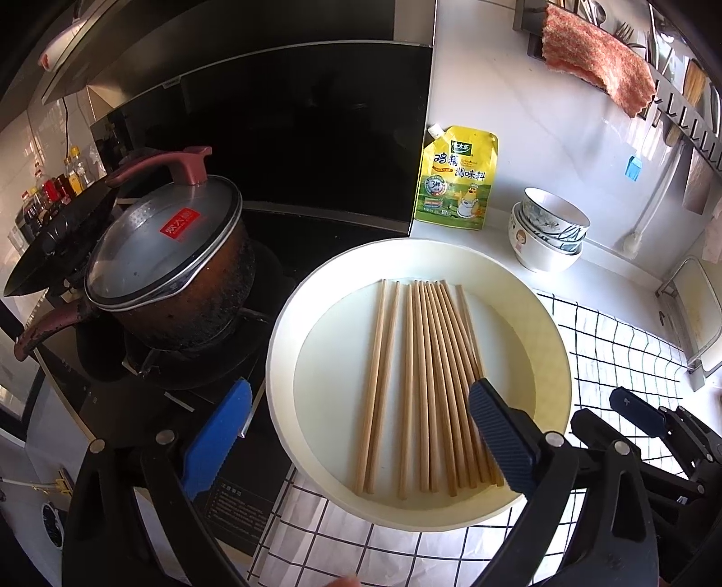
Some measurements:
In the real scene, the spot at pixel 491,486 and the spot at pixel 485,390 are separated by 7.1in, point to point.
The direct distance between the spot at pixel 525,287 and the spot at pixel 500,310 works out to 2.0in.
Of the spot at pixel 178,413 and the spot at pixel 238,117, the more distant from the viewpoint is the spot at pixel 238,117.
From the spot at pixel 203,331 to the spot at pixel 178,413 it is 4.8in.
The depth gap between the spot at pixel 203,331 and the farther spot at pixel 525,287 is 1.5in.
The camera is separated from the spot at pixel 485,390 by 3.8in.
